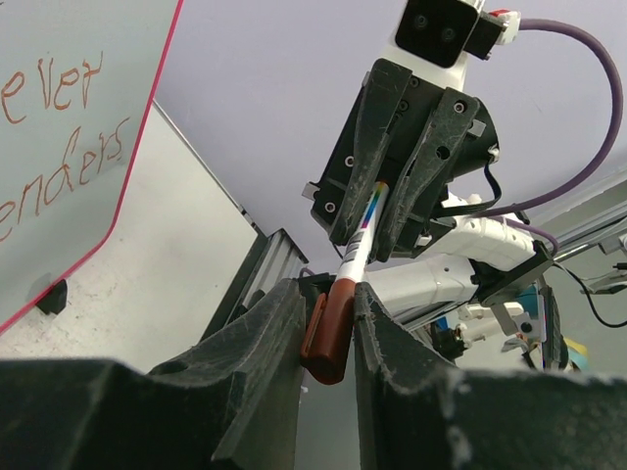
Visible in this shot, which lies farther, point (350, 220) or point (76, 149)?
point (76, 149)

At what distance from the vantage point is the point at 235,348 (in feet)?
0.282

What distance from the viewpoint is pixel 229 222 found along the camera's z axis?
727mm

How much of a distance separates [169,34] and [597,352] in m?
3.018

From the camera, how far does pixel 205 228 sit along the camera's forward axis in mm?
661

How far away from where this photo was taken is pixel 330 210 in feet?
0.819

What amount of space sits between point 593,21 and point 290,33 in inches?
19.55

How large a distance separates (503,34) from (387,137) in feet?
0.342

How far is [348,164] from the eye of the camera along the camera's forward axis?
0.252 metres

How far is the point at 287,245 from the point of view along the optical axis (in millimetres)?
868

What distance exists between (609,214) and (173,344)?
29.59 inches

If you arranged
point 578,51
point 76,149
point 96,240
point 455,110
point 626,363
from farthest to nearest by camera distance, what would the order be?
point 626,363 → point 578,51 → point 96,240 → point 76,149 → point 455,110

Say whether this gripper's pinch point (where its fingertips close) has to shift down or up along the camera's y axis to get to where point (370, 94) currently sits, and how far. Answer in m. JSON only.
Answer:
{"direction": "up", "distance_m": 0.098}

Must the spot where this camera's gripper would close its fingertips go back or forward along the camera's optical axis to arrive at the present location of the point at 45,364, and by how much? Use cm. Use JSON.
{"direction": "back", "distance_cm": 11.4}

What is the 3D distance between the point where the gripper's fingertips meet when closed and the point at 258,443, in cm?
9.3

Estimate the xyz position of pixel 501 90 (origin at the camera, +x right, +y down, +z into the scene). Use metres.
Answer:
(0.335, -0.258, 0.736)

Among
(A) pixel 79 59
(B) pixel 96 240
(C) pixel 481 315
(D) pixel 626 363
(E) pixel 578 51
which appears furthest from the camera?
(D) pixel 626 363

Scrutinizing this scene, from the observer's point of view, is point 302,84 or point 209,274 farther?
point 302,84

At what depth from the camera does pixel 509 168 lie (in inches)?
31.33

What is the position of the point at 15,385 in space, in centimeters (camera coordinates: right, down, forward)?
(-2.3, 1.2, 3.4)

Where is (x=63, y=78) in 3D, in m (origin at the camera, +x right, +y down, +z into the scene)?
(-0.145, -0.091, 0.255)

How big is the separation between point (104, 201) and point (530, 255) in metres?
0.475

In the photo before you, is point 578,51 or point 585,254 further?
point 585,254

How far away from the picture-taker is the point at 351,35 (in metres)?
0.693

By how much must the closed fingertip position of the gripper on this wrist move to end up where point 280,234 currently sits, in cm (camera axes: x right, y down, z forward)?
(-6.9, -2.0, 71.5)

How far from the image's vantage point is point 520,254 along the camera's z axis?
500 mm

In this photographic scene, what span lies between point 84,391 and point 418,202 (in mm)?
228
